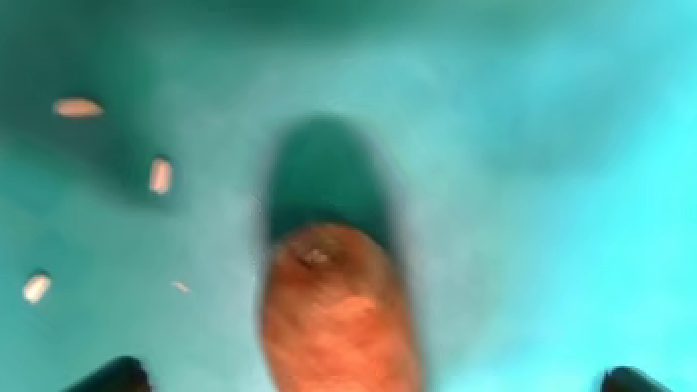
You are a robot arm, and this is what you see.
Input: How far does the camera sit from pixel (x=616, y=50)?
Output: Roughly 106 mm from the viewpoint.
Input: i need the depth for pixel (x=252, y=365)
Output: Roughly 137 mm.
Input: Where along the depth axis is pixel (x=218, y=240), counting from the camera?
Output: Estimated at 121 mm.
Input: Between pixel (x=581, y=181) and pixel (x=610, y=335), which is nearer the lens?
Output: Pixel (x=581, y=181), by the look of it.
